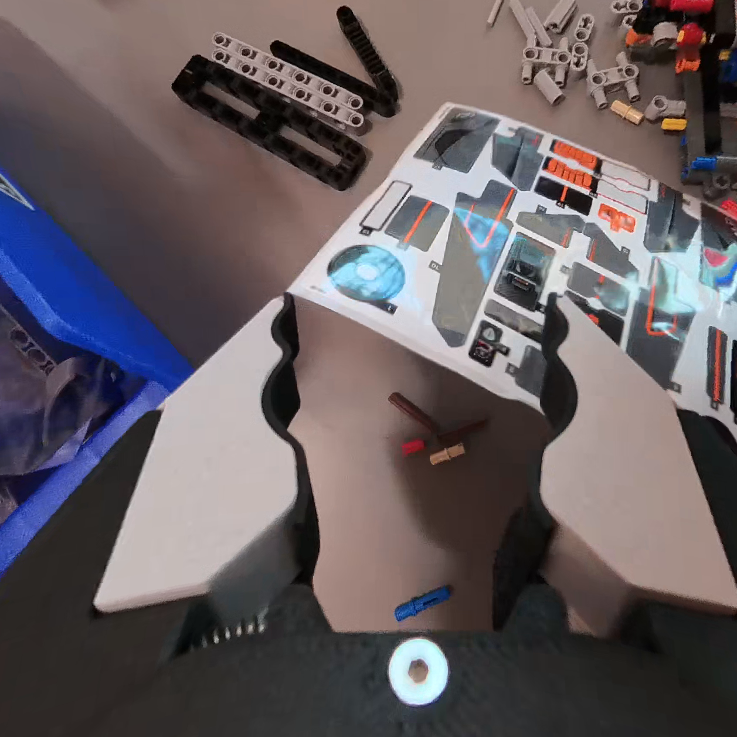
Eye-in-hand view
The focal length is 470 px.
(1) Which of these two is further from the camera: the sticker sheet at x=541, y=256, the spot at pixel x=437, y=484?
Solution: The farther one is the spot at pixel x=437, y=484.
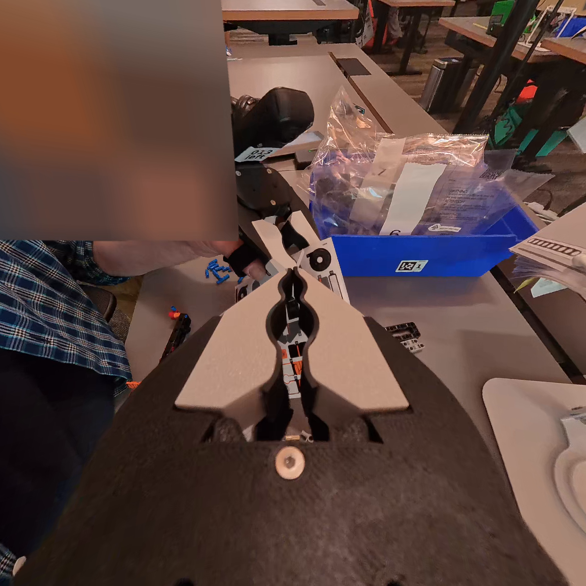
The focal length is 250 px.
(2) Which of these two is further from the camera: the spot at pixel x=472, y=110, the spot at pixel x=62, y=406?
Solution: The farther one is the spot at pixel x=472, y=110.
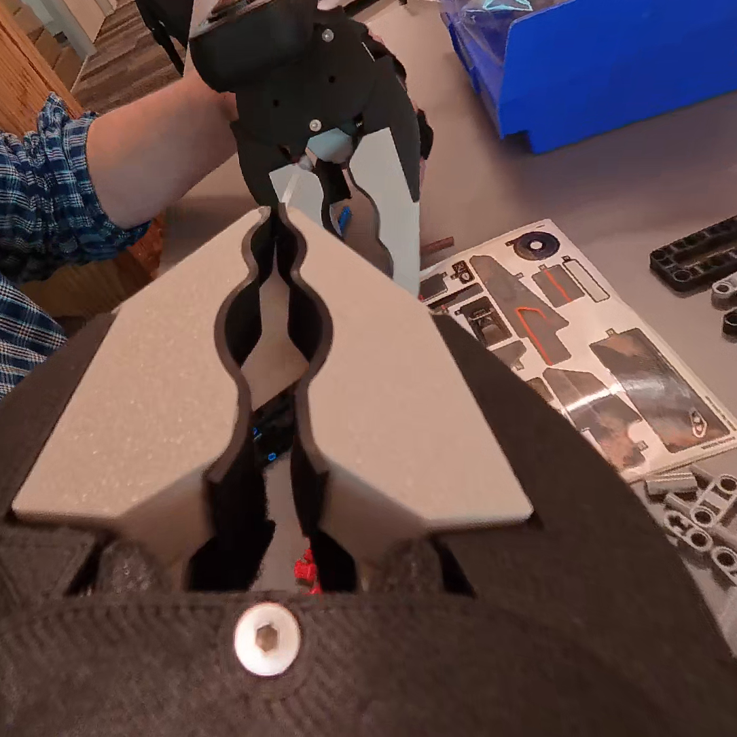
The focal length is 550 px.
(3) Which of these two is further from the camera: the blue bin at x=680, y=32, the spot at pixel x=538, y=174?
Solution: The farther one is the spot at pixel x=538, y=174.
